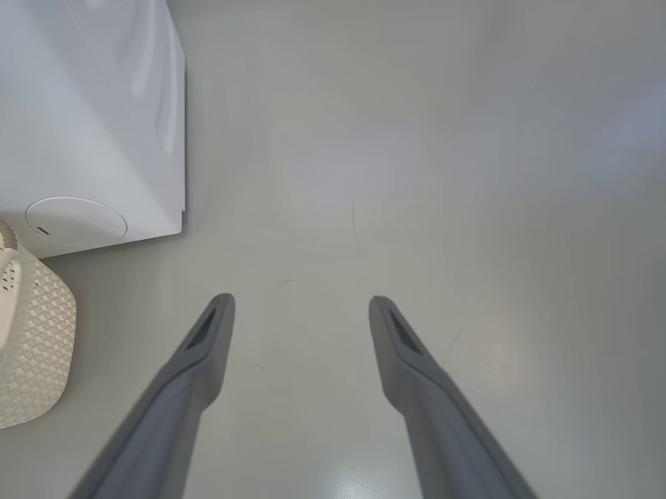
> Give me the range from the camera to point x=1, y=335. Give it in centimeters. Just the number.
27.4
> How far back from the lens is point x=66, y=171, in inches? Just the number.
12.2
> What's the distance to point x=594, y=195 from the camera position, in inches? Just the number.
19.2
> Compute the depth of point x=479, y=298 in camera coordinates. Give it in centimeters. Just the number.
41.9
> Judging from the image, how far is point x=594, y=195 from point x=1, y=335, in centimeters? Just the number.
70.7
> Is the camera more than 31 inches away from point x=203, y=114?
No
